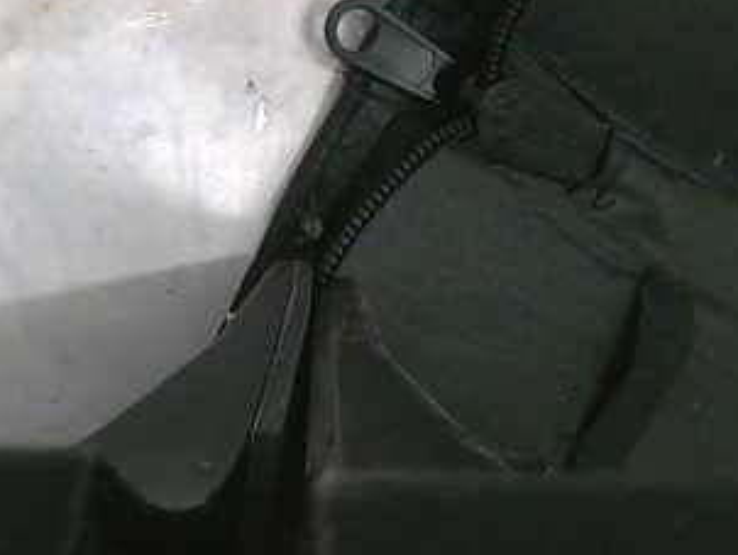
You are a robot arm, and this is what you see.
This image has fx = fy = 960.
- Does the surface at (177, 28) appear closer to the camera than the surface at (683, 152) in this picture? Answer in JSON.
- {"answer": true}
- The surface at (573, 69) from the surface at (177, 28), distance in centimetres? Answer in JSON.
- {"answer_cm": 6.7}
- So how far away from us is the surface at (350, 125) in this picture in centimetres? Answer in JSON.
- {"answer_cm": 15.0}
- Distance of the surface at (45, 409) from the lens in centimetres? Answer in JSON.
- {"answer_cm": 14.0}
